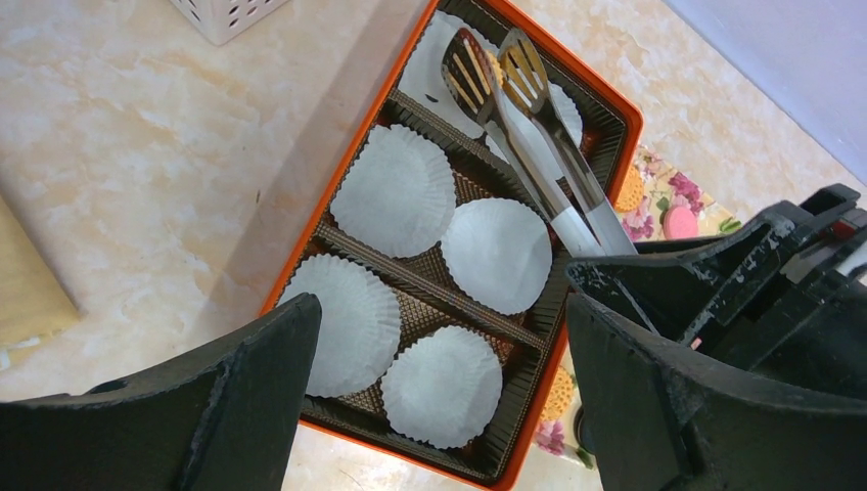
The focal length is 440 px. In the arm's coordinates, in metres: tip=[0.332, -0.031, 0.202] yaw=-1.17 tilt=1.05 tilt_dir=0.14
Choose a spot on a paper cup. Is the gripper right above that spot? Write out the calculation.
Paper cup: pixel (359, 329)
Where the gripper would land: (336, 300)
Error right in the picture ≈ 0.016 m
Error up in the picture ≈ -0.020 m
Picture right, in the arm's axes = (cos(yaw), sin(yaw)) = (cos(-1.17), sin(-1.17)) = (0.390, -0.921)
Picture up, in the arm's axes = (-sin(yaw), cos(yaw)) = (0.921, 0.390)
Move = error right · picture right + error up · picture up = 0.016 · (0.390, -0.921) + (-0.020) · (0.921, 0.390) = (-0.012, -0.023) m
New position = tip + move = (0.332, -0.031) + (-0.012, -0.023) = (0.320, -0.054) m
Distance to move = √((-0.012)² + (-0.023)²) = 0.026 m
Lined up (within 0.02 m)? 0.026 ≥ 0.02, so no
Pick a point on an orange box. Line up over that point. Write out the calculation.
Orange box: pixel (525, 337)
Where the gripper would land: (336, 300)
Error right in the picture ≈ 0.132 m
Error up in the picture ≈ -0.026 m
Picture right, in the arm's axes = (cos(yaw), sin(yaw)) = (cos(-1.17), sin(-1.17)) = (0.390, -0.921)
Picture up, in the arm's axes = (-sin(yaw), cos(yaw)) = (0.921, 0.390)
Move = error right · picture right + error up · picture up = 0.132 · (0.390, -0.921) + (-0.026) · (0.921, 0.390) = (0.028, -0.132) m
New position = tip + move = (0.332, -0.031) + (0.028, -0.132) = (0.360, -0.163) m
Distance to move = √(0.028² + (-0.132)²) = 0.135 m
Lined up to begin with (within 0.02 m)? 0.135 ≥ 0.02, so no
